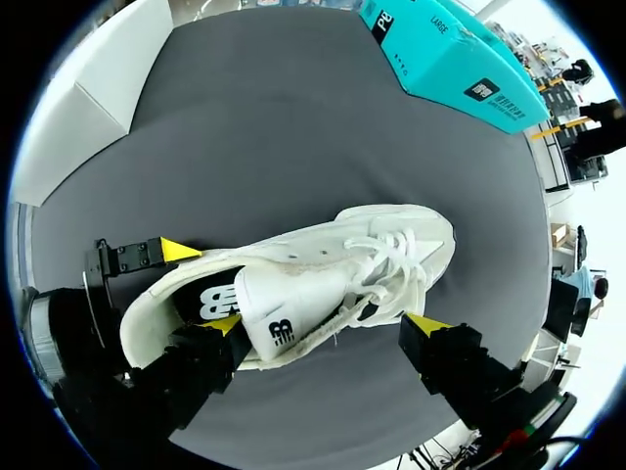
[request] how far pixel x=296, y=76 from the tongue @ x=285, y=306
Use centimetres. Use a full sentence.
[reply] Pixel x=296, y=76 and the tongue @ x=285, y=306 sit about 26.4 centimetres from each other.
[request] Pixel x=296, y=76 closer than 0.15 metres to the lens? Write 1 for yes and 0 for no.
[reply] 0
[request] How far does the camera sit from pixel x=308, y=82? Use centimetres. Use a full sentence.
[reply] From where the picture was taken, pixel x=308, y=82 is about 20.2 centimetres away.
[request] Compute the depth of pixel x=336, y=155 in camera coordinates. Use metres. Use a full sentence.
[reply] The estimated depth of pixel x=336, y=155 from the camera is 0.208 metres.
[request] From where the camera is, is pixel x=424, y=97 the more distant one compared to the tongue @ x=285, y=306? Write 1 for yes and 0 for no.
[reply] 1
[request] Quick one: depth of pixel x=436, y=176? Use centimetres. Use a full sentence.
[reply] From the lens, pixel x=436, y=176 is about 24.2 centimetres away.
